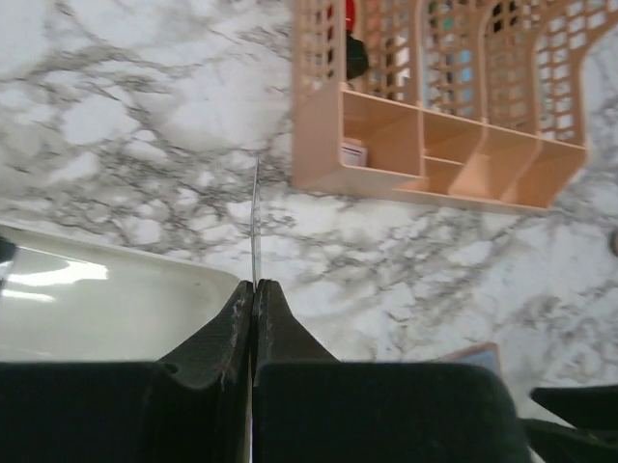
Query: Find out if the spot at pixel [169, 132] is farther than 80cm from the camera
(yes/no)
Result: No.
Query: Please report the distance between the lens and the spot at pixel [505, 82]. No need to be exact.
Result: 49cm.
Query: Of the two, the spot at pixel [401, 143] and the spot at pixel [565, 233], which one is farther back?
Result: The spot at pixel [565, 233].
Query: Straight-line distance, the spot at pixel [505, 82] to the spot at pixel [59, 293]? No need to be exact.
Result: 50cm.
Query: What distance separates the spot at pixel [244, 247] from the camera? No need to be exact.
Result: 37cm.
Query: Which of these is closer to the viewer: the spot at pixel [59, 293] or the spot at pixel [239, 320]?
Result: The spot at pixel [239, 320].
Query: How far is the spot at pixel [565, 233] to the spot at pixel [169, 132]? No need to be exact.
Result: 54cm.
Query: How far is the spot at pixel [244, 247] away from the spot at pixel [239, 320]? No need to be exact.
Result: 28cm.
